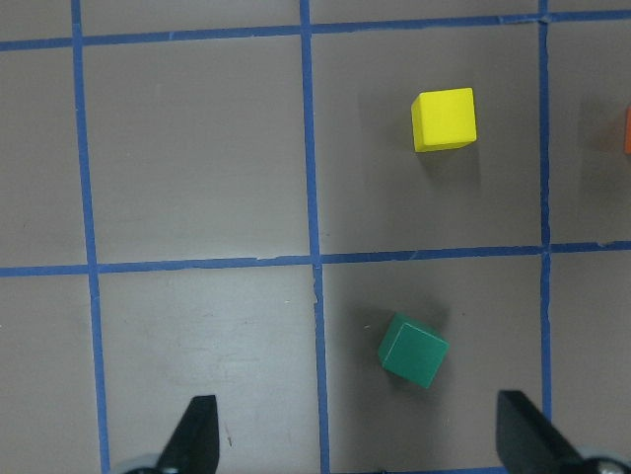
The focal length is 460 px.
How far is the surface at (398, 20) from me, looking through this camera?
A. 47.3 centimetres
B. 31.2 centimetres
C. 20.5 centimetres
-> A
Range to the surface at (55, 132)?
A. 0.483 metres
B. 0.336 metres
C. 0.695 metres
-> A
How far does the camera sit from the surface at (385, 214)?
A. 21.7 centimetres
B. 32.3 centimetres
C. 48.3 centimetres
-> C
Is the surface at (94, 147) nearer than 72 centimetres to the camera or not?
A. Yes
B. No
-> A
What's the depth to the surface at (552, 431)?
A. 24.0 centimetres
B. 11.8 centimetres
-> B
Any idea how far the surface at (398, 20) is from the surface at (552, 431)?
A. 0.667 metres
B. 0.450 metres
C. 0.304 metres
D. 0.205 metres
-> B
